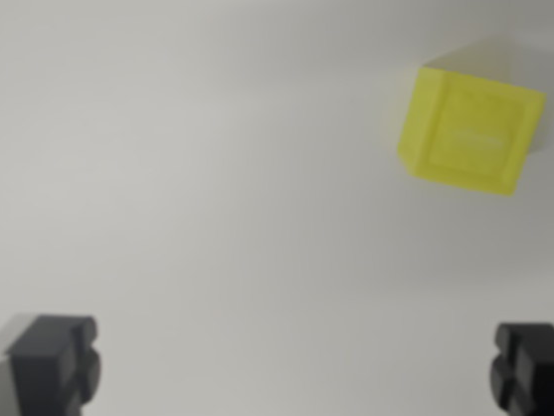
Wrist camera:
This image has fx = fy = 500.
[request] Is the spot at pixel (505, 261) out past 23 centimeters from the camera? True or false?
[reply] true
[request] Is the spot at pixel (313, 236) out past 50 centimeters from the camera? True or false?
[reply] false
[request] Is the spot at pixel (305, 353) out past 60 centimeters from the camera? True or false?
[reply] false
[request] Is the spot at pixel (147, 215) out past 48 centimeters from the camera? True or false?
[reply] false
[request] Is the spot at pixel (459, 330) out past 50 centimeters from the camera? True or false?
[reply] false
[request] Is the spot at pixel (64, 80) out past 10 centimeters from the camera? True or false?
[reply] true
